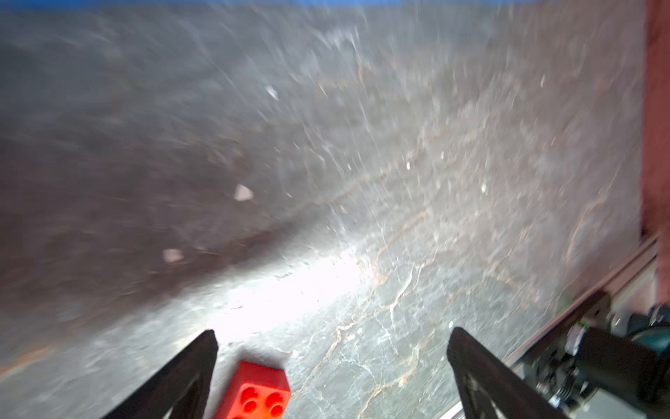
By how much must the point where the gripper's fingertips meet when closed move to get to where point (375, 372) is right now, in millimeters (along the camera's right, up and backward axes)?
(36, -74, -97)

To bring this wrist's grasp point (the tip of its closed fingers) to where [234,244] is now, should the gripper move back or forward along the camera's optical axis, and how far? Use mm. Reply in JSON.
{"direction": "forward", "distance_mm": 47}

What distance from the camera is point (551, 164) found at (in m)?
0.274

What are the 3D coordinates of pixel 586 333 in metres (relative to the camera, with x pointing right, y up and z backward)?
(0.307, -0.142, -0.284)

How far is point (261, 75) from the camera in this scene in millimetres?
140

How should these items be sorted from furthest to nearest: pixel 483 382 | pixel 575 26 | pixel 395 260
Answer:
1. pixel 575 26
2. pixel 395 260
3. pixel 483 382

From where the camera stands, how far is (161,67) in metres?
0.121

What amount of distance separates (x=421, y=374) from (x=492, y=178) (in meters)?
0.186

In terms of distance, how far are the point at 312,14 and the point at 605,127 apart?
420mm

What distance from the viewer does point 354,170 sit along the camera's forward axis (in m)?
0.170

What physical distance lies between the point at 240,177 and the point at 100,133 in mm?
65

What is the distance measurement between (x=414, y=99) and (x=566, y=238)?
28.5 cm

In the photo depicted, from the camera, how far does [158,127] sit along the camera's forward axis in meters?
0.122

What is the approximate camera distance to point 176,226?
128 millimetres

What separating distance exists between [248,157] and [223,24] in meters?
0.069

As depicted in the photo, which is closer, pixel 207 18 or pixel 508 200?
pixel 207 18

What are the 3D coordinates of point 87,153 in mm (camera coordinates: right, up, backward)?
(-116, 24, -112)

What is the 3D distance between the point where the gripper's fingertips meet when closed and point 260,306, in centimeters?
7.2

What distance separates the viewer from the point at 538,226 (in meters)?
0.272

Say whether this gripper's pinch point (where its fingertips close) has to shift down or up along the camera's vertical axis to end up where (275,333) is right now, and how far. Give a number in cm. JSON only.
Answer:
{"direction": "down", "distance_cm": 2.6}

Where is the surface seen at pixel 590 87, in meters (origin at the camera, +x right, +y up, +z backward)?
(0.326, 0.142, -0.297)

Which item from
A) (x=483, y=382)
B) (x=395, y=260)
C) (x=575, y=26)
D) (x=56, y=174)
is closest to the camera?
(x=483, y=382)

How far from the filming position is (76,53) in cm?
10.8

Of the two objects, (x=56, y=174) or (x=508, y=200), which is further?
(x=508, y=200)

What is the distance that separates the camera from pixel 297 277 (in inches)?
6.24

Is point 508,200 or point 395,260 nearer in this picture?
point 395,260

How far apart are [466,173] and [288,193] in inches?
6.56
